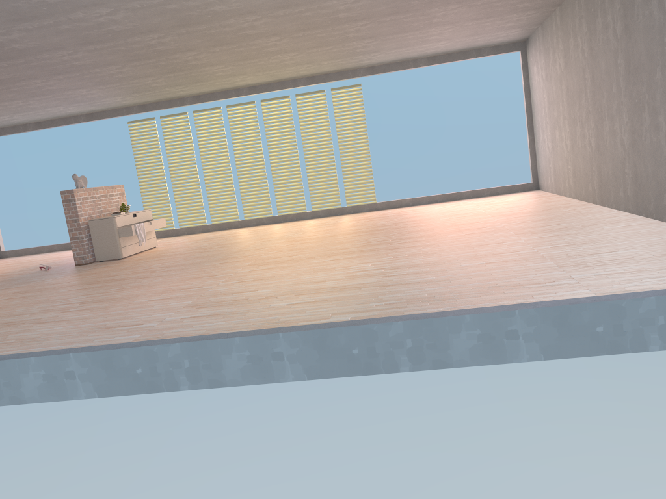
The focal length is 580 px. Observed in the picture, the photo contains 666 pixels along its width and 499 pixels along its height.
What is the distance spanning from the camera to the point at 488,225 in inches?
247

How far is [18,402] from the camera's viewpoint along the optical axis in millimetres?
2886

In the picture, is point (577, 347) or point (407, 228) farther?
point (407, 228)

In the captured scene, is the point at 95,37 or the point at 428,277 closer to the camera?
the point at 428,277

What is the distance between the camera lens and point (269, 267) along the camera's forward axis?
5.52 metres

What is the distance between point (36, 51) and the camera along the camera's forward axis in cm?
599

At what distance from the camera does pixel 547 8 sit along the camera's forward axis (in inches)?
290

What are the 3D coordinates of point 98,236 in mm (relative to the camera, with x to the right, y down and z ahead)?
(-3280, -187, 8068)

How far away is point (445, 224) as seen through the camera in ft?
22.7

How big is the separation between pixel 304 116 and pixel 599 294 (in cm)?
787

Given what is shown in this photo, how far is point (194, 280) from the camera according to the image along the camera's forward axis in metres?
5.38

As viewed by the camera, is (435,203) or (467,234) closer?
(467,234)

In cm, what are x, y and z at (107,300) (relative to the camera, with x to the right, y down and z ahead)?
(-193, 44, 495)

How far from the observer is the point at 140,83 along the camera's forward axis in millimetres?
8522

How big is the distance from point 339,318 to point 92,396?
1.35 meters

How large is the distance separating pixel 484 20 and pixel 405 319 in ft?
20.3

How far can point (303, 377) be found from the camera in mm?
2661

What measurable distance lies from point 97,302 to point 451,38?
6.19 metres

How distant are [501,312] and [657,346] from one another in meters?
0.66

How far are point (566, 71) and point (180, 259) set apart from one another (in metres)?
5.42

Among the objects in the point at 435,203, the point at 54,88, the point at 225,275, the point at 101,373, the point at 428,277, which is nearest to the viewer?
the point at 101,373

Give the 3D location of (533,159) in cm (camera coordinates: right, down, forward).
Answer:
(340, -153, 978)

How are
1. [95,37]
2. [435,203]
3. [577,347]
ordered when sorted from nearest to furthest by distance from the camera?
[577,347] → [95,37] → [435,203]
